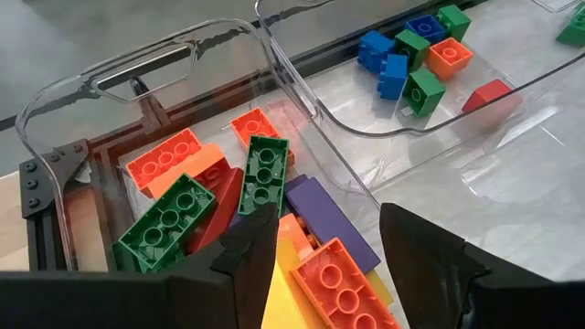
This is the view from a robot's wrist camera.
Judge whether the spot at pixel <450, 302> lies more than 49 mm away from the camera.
yes
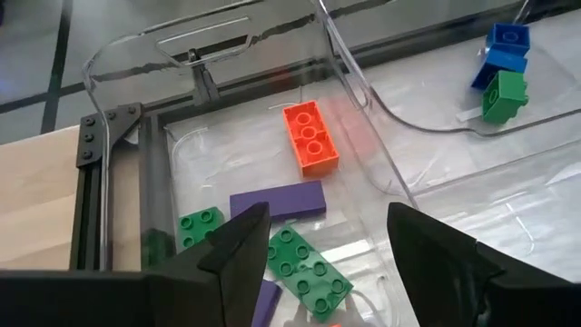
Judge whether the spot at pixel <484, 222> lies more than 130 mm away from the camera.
yes
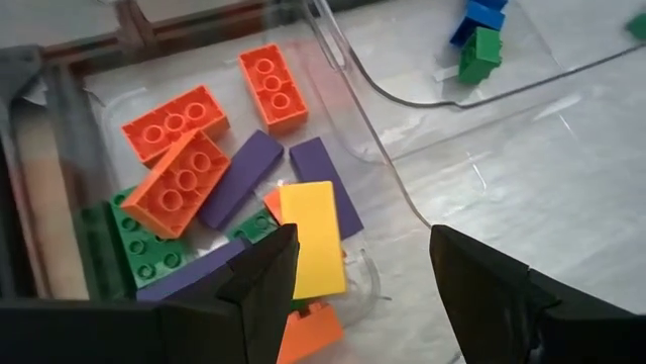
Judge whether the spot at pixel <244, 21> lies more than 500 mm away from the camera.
no
